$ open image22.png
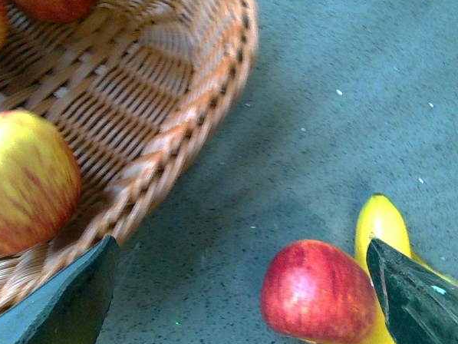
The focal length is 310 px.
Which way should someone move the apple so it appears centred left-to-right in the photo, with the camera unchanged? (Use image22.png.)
right
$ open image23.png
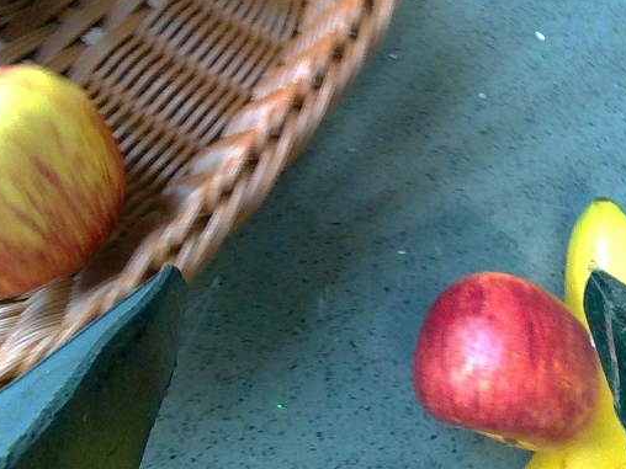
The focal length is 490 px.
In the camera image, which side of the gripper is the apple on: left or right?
left
